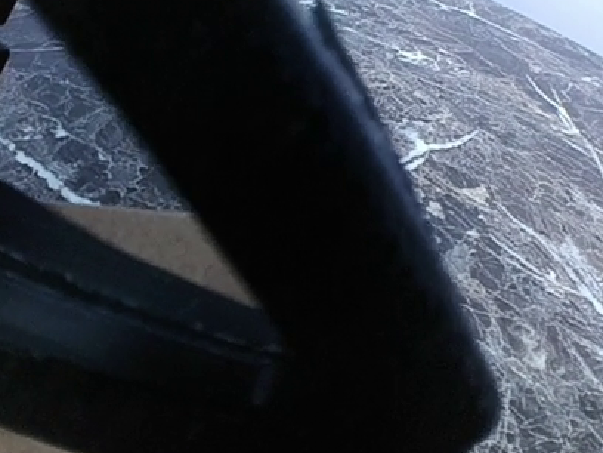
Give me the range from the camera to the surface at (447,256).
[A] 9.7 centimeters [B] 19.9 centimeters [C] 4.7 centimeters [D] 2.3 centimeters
B

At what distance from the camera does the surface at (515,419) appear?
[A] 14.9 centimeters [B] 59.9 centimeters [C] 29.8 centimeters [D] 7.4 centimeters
A

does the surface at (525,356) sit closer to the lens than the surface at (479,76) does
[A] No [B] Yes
B

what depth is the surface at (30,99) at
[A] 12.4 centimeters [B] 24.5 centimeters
B

